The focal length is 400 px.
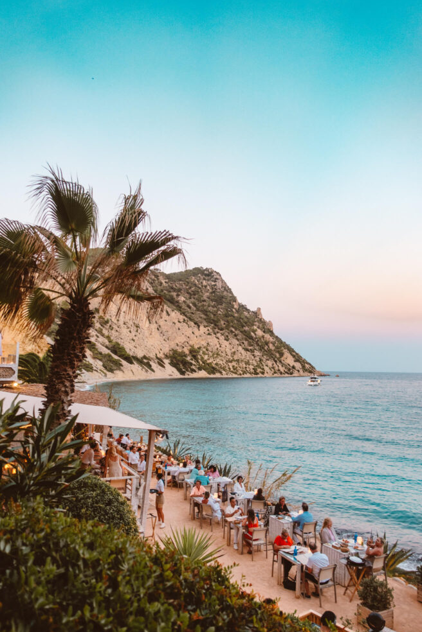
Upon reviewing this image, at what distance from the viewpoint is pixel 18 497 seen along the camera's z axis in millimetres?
3734

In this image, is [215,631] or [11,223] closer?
[215,631]

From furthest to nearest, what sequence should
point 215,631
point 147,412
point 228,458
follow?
point 147,412 > point 228,458 > point 215,631

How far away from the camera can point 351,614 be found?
7.28 metres

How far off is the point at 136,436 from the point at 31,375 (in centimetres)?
1397

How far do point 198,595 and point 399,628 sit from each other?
7.08 m

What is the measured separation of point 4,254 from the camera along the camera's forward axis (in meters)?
7.07

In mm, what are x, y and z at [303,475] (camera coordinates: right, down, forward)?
(5968, 10270, 25348)

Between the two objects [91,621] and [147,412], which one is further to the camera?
[147,412]

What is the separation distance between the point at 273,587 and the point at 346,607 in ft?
4.58

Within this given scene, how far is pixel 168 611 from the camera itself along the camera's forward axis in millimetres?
2055

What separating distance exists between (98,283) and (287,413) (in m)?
54.1

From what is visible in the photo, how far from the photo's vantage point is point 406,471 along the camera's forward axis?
94.3 ft

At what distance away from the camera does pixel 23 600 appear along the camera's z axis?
189 centimetres

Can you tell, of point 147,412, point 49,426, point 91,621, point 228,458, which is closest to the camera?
point 91,621

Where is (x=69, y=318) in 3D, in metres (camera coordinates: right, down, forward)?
(-2.70, 0.05, 7.51)

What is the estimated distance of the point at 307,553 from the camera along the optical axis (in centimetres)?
827

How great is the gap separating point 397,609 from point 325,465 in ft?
72.3

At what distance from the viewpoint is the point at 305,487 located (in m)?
22.3

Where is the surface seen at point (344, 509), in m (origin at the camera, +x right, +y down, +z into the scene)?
(6.49, 9.40, 19.17)

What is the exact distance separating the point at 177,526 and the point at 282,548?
11.5 ft

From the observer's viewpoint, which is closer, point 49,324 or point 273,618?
point 273,618

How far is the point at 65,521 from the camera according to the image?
8.80ft
